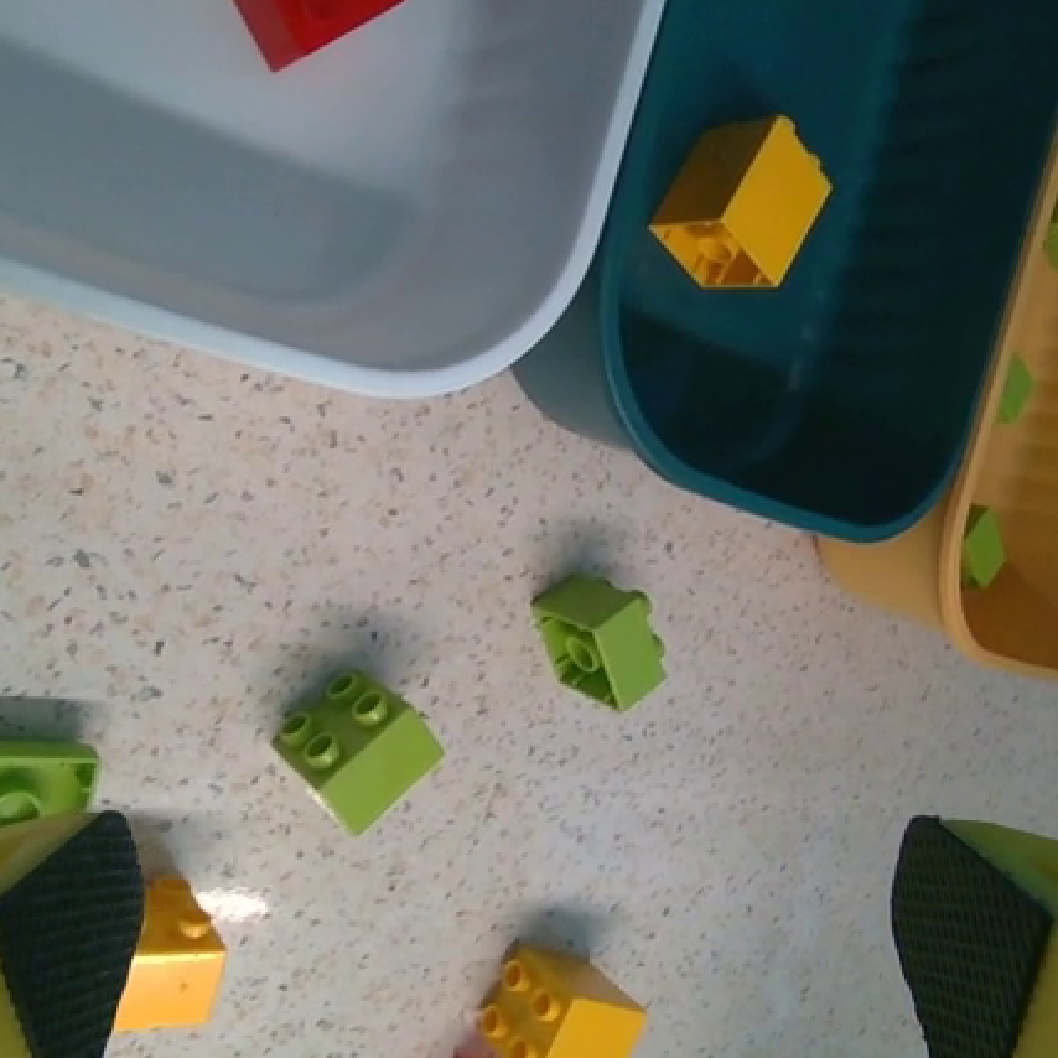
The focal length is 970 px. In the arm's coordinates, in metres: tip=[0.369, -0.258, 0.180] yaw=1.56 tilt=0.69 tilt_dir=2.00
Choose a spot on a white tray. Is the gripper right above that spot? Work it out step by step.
White tray: pixel (454, 340)
Spot straight below the gripper: (93, 547)
Error right in the image ≈ 0.063 m
Error up in the image ≈ 0.048 m
Image right, in the arm's axes = (cos(yaw), sin(yaw)) = (cos(1.56), sin(1.56)) = (0.011, 1.000)
Image up, in the arm's axes = (-sin(yaw), cos(yaw)) = (-1.000, 0.011)
Move = error right × image right + error up × image up = 0.063 × (0.011, 1.000) + 0.048 × (-1.000, 0.011) = (-0.047, 0.064) m
New position = tip + move = (0.369, -0.258) + (-0.047, 0.064) = (0.322, -0.194) m
Length of the move = √((-0.047)² + 0.064²) = 0.079 m
Lined up (within 0.02 m)? 0.079 ≥ 0.02, so no
